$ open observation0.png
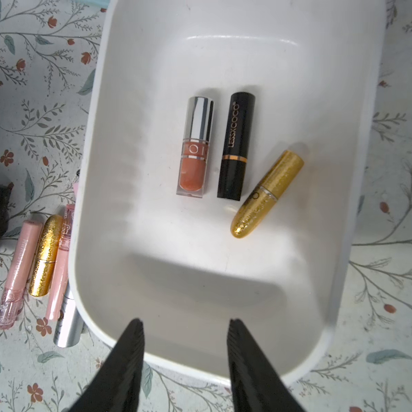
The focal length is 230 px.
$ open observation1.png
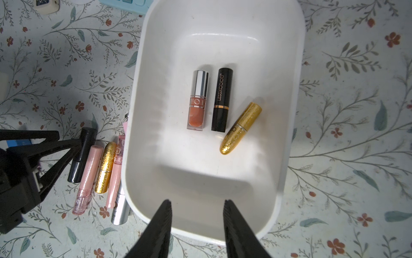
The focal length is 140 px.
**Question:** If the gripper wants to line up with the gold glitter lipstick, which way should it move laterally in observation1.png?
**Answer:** left

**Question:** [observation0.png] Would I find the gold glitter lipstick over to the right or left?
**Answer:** right

